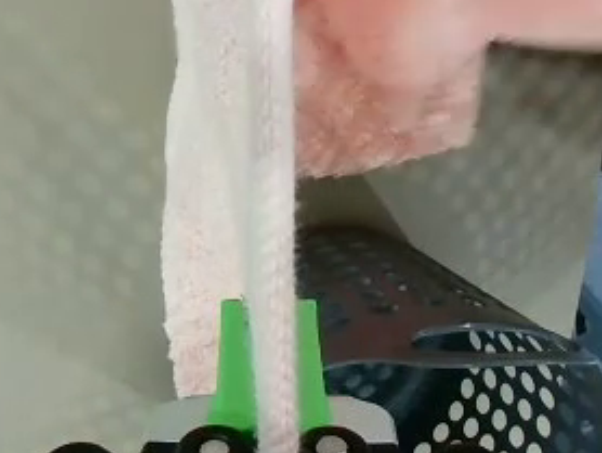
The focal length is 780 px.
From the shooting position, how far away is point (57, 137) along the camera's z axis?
1.511 feet

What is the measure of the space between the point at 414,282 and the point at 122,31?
0.737 ft

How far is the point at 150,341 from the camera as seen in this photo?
20.62 inches

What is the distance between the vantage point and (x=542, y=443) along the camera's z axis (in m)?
0.459

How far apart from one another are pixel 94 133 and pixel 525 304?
0.343m

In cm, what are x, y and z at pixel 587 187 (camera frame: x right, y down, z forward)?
(21.6, -2.5, 56.4)

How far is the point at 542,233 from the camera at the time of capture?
0.567m

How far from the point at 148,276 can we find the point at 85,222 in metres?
0.056

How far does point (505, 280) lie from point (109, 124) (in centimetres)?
30.9

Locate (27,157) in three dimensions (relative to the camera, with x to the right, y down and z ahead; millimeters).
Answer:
(-168, -41, 461)

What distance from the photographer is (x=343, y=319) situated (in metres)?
0.349

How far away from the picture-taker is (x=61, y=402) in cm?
52.4

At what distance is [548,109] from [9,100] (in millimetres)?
363

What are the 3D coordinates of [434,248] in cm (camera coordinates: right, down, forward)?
(9.4, 1.6, 54.8)

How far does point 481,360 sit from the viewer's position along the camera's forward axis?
326mm

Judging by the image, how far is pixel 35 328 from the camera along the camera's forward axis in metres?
0.501

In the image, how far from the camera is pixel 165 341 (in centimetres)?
52.6
